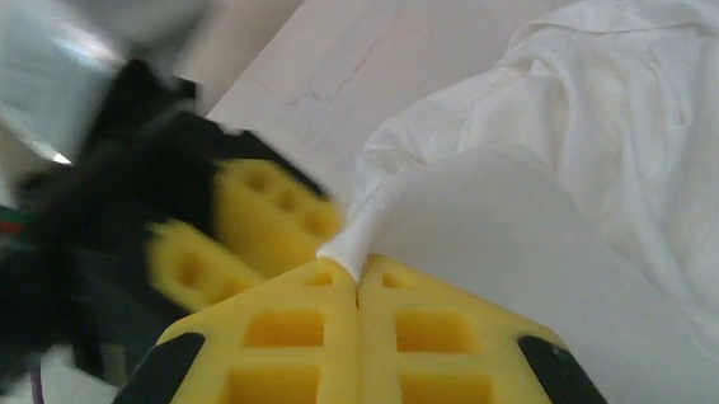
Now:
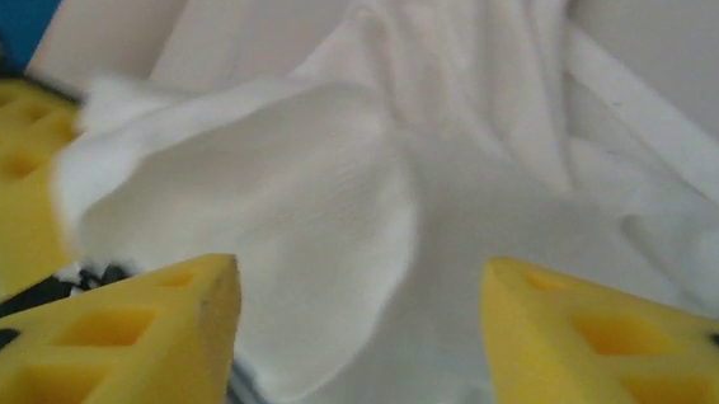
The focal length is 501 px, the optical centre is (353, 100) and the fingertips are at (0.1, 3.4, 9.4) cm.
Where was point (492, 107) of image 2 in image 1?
[673, 220]
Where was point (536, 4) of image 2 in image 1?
out of view
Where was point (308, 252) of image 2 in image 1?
out of view
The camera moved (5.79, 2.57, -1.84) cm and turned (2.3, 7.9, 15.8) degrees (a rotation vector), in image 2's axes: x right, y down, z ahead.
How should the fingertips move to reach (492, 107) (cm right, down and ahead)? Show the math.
Match in image 1: (673, 220)
Lens distortion: small
Without the rotation = (673, 220) rotated by (-2.3, -7.9, -15.8) degrees = (607, 155)
Shift in x = 607 - 492 = 115 px
Pixels from centre = 607 - 353 = 254 px
Depth = (focal length * move right - pixels from centre * move ahead) / shift = (501 * 5.79 - 254 * (-1.84)) / 115 = (2900.79 - (-467.36)) / 115 = 3368.15 / 115 = 29.3 cm
Right of the camera = (x - centre x) * depth / focal length = (492 - 353) * 29.3 / 501 = 8.1 cm
Down from the camera = (y - centre y) * depth / focal length = (107 - 100) * 29.3 / 501 = 0.4 cm
Offset = (right, down, depth) - fingertips = (8.1, 0.4, 29.3) - (0.1, 3.4, 9.4) = (8.0, -3.0, 19.9) cm
Between the fingers? no
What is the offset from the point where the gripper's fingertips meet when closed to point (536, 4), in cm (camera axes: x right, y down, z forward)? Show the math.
Match in image 1: out of view, so can't triangulate
Depth ~ 29.7 cm
Right of the camera = (x - centre x) * depth / focal length = (536 - 353) * 29.7 / 501 = 10.8 cm
Down from the camera = (y - centre y) * depth / focal length = (4 - 100) * 29.7 / 501 = -5.7 cm
Offset = (right, down, depth) - fingertips = (10.8, -5.7, 29.7) - (0.1, 3.4, 9.4) = (10.7, -9.1, 20.3) cm
Between the fingers? no
